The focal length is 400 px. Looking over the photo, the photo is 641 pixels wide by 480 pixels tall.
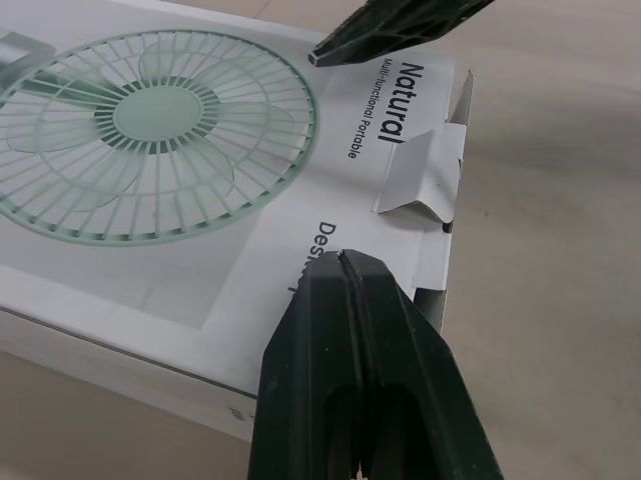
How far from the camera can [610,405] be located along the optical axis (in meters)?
0.16

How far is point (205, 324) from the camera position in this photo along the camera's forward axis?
93mm

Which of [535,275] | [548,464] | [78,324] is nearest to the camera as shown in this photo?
[78,324]

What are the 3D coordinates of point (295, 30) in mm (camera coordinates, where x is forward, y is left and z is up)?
(171, 11, 92)

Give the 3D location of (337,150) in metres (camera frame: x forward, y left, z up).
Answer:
(0.129, -0.005, 0.029)

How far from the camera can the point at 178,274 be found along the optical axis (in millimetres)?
100

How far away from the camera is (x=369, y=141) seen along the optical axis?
13.2cm

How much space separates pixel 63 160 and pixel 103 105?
0.03m

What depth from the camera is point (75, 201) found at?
0.11 meters

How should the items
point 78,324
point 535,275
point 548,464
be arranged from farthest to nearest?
point 535,275 > point 548,464 > point 78,324

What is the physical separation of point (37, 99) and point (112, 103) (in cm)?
2.6

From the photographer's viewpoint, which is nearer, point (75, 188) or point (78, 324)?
point (78, 324)

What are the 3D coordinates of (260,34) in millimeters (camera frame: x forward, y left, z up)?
(168, 26, 88)

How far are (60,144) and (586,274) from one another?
0.23m

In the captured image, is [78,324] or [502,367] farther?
[502,367]

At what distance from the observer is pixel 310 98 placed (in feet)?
0.47

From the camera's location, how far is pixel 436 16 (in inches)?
4.39

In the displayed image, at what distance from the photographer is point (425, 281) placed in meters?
0.10

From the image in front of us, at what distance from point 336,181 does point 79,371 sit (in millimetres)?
111

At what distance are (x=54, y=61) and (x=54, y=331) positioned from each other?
0.11m

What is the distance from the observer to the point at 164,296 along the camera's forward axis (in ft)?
0.32

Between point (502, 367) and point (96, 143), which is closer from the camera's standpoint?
point (96, 143)

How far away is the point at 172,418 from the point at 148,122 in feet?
0.36
